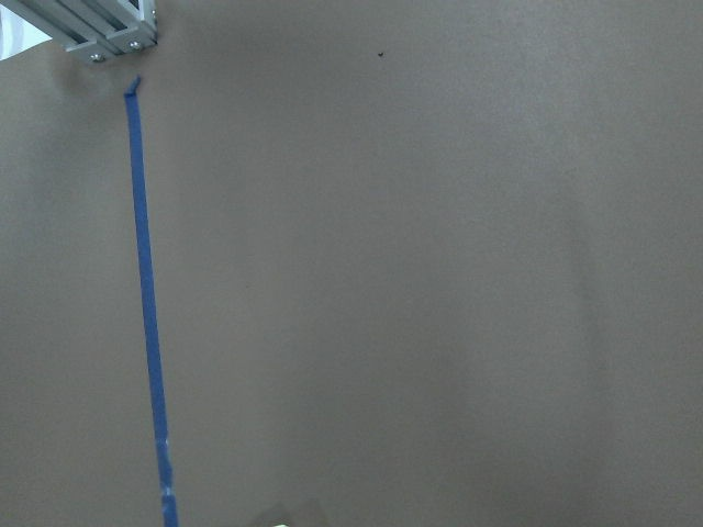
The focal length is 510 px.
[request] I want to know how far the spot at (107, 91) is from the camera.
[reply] 380 mm
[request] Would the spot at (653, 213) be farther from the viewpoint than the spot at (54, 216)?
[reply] no
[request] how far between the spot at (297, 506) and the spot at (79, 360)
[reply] 186 mm
